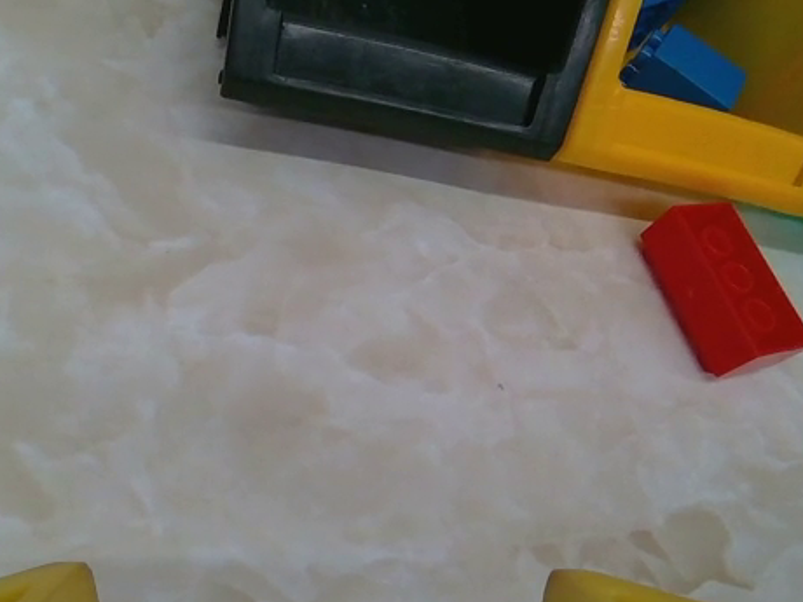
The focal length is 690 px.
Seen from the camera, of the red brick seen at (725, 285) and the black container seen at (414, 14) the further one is the black container.
